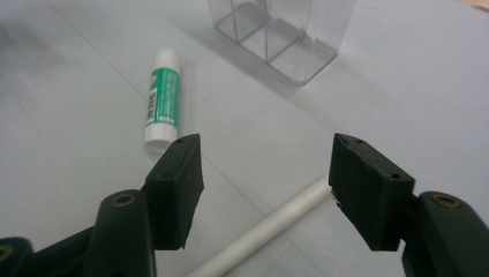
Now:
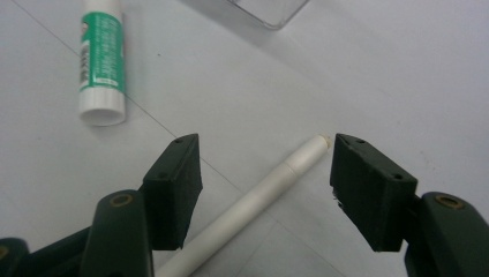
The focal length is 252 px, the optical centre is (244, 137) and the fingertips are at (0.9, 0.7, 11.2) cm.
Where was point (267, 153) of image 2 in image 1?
[287, 185]
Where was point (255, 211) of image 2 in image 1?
[273, 233]
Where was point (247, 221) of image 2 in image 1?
[266, 240]
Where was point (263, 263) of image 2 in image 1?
out of view
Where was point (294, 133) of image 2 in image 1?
[311, 170]
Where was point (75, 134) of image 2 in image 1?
[136, 158]
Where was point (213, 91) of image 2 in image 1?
[246, 132]
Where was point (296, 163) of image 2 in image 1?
[311, 195]
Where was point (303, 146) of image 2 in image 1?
[317, 181]
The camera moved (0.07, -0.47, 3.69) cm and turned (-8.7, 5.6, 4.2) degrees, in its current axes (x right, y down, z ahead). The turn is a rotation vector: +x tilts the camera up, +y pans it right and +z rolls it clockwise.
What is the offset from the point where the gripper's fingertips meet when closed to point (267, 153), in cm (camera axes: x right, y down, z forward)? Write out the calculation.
Same point in image 1: (287, 185)
Lens distortion: small
With the camera's turn undone = (287, 185) rotated by (8.7, -5.6, -4.2) degrees = (263, 144)
Shift in y = 144 - 153 = -9 px, too small to triangulate
Depth by eye ≈ 15.6 cm
Right of the camera = (x - centre x) * depth / focal length = (267 - 244) * 15.6 / 252 = 1.4 cm
Down from the camera = (y - centre y) * depth / focal length = (153 - 137) * 15.6 / 252 = 1.0 cm
From the fingertips = (right, down, depth) - fingertips = (1.4, 1.0, 15.6) - (0.9, 0.7, 11.2) = (0.5, 0.3, 4.4) cm
Between the fingers? no
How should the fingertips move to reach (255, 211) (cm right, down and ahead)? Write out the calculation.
Same point in image 1: (273, 233)
Lens distortion: small
With the camera's turn undone = (273, 233) rotated by (8.7, -5.6, -4.2) degrees = (253, 189)
Shift in y = 189 - 211 = -22 px
Pixels from centre = 189 - 137 = 52 px
Depth = (focal length * move down - pixels from centre * move ahead) / shift = (252 * (-0.47) - 52 * 3.69) / (-22) = (-118.44 - 191.88) / (-22) = -310.32 / (-22) = 14.1 cm
Right of the camera = (x - centre x) * depth / focal length = (255 - 244) * 14.1 / 252 = 0.6 cm
Down from the camera = (y - centre y) * depth / focal length = (211 - 137) * 14.1 / 252 = 4.1 cm
From the fingertips = (right, down, depth) - fingertips = (0.6, 4.1, 14.1) - (0.9, 0.7, 11.2) = (-0.3, 3.4, 2.9) cm
Between the fingers? no
